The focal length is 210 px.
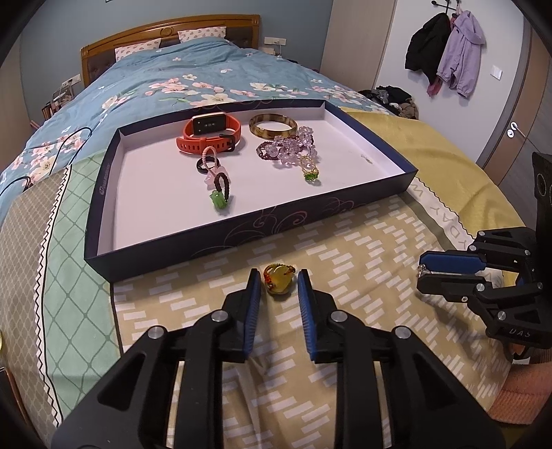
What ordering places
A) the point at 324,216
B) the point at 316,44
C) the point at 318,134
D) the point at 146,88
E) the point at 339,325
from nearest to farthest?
the point at 339,325 → the point at 324,216 → the point at 318,134 → the point at 146,88 → the point at 316,44

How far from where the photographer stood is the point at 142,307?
105mm

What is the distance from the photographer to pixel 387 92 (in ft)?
4.279

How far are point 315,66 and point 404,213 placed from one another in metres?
2.777

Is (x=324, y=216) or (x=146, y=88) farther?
(x=146, y=88)

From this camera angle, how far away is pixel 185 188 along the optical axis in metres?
0.171

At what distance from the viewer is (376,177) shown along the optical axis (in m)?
0.221

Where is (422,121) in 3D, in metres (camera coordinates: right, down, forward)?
(1.178, -0.827, 1.290)

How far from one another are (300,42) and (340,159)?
8.371ft

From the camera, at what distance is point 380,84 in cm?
151.7

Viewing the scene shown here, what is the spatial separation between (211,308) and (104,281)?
0.274ft

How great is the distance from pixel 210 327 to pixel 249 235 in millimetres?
75

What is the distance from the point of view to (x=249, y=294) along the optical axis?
0.096 metres

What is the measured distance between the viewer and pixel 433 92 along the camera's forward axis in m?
1.069

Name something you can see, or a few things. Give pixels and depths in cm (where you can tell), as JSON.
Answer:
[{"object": "blue floral quilt", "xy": [193, 82], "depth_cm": 60.8}, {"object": "amber bangle", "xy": [272, 124]}, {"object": "yellow-stone ring", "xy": [278, 280]}, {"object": "dark blue tray", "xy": [206, 249], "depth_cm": 13.0}, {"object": "orange watch", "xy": [206, 136]}]

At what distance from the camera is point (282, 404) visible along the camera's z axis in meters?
0.082

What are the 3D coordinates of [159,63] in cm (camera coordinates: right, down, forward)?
(-74.9, -100.1, 89.7)

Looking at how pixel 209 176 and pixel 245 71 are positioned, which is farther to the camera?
pixel 245 71
